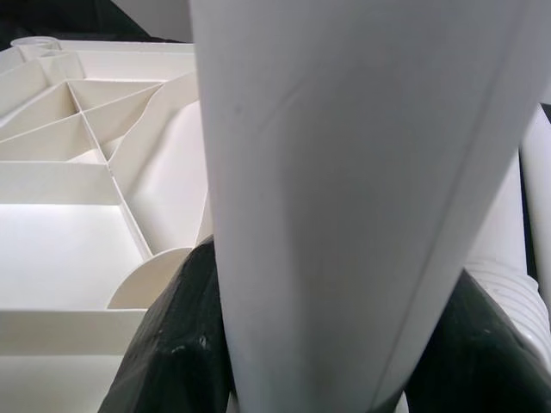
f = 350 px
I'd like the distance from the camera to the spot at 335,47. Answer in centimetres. 4.1 centimetres.
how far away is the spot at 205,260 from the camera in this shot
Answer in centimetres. 6.8 centimetres.
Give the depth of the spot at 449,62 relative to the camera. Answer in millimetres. 41 millimetres.
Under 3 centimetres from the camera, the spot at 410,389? No.
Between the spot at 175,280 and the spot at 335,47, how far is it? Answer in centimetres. 4.9 centimetres.
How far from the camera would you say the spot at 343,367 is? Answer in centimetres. 5.5 centimetres.
